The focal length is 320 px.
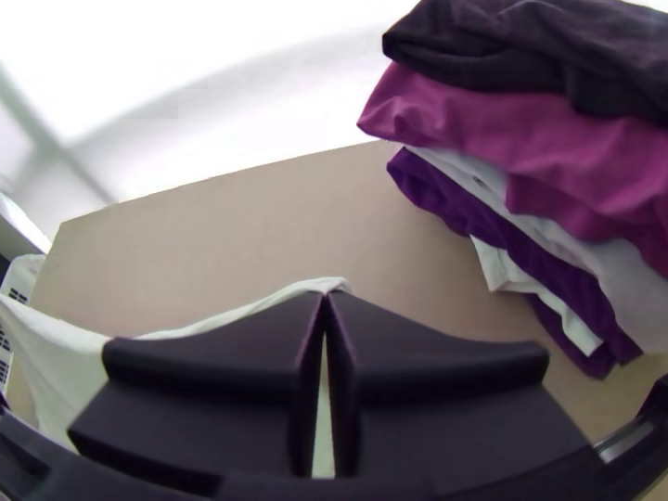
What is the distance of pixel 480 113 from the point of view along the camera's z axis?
17.0cm

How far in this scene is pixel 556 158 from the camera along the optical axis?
0.136 metres

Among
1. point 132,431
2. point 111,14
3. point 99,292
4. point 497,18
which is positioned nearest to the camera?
point 132,431

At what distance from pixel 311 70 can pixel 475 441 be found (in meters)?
0.484

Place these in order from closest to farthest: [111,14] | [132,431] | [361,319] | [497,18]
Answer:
[132,431]
[361,319]
[497,18]
[111,14]

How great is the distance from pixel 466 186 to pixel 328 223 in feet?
0.608

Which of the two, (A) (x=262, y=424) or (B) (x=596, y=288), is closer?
(A) (x=262, y=424)

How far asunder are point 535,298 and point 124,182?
79.4cm

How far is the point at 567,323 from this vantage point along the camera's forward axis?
21.3cm

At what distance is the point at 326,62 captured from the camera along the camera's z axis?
40.6 cm

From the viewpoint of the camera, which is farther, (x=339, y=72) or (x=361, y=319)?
(x=339, y=72)

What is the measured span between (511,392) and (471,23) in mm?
206

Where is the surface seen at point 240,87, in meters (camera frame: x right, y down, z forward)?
(-0.148, -0.253, 0.439)

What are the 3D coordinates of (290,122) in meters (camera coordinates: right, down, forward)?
(-0.072, -0.212, 0.496)

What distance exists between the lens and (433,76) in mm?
191

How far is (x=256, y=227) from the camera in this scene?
0.407 meters

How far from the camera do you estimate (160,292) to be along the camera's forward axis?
0.398 meters

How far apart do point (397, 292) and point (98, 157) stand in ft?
2.221

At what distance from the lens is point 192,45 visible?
36.7cm

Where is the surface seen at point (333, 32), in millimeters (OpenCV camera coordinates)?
(1, -299, 364)

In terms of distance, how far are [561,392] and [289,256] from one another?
32.2 cm

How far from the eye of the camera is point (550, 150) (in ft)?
0.458

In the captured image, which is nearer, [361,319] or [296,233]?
[361,319]
